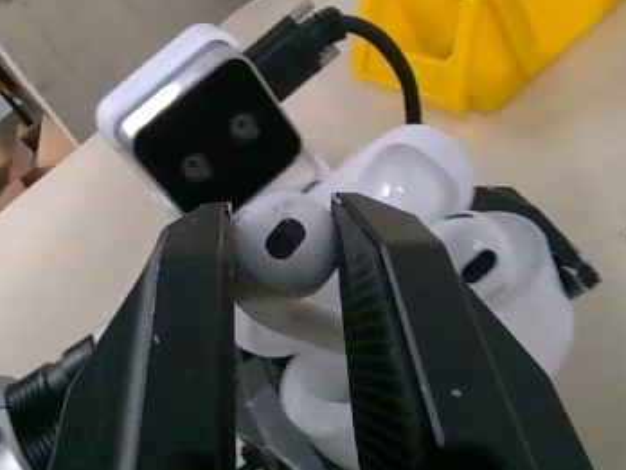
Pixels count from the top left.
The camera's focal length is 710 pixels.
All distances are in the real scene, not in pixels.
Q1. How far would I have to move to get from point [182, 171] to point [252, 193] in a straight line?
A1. 22 millimetres

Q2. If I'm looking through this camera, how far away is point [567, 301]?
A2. 141 millimetres

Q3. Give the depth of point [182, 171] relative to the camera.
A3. 196 millimetres

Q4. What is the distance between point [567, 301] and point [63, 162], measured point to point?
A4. 676 millimetres

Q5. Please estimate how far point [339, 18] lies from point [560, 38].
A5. 261 millimetres

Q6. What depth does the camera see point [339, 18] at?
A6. 224 millimetres

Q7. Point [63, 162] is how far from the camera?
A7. 732 millimetres

